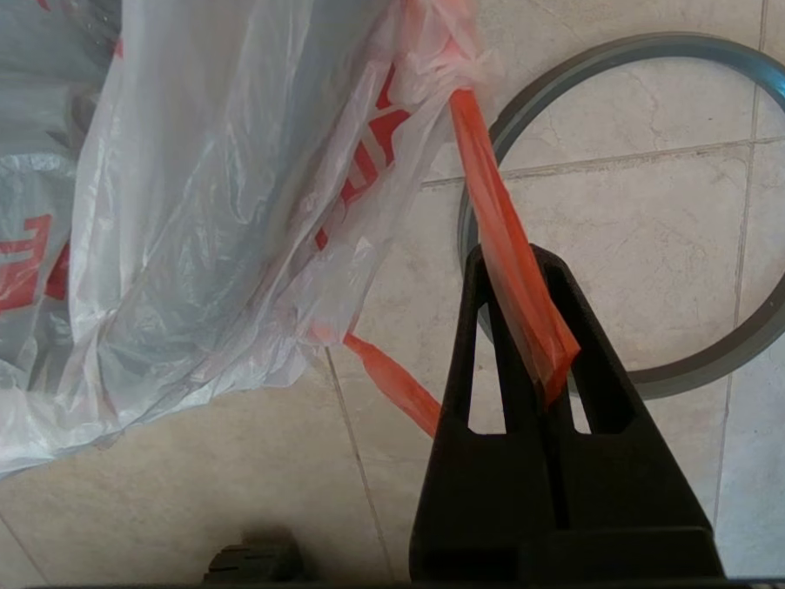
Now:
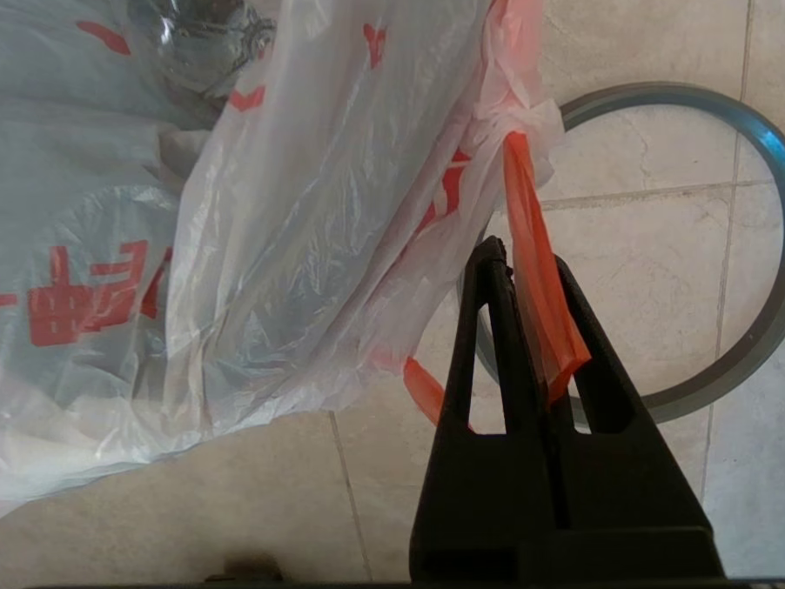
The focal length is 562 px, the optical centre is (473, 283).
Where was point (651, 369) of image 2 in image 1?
[666, 338]
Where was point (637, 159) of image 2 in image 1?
[646, 117]
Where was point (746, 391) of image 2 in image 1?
[766, 360]
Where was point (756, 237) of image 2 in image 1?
[777, 199]
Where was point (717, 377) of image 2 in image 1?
[735, 346]
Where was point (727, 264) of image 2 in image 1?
[746, 227]
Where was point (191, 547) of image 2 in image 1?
[207, 519]
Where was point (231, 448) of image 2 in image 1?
[240, 423]
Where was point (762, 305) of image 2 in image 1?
[784, 271]
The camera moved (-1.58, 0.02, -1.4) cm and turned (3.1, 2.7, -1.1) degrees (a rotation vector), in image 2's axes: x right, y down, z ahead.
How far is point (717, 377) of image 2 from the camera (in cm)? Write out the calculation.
Same point in image 1: (735, 346)
Lens distortion: small
Corrected for the turn = (735, 346) rotated by (-3.1, -2.7, 1.1) degrees = (704, 380)
Disparity in x = 704 - 717 = -13 px
Pixels from centre = 704 - 473 = 231 px
Depth = (focal length · move right - pixels from centre · move ahead) / disparity = (562 · (-1.58) - 231 · (-1.4)) / (-13) = (-887.96 - (-323.4)) / (-13) = -564.56 / (-13) = 43.4 cm
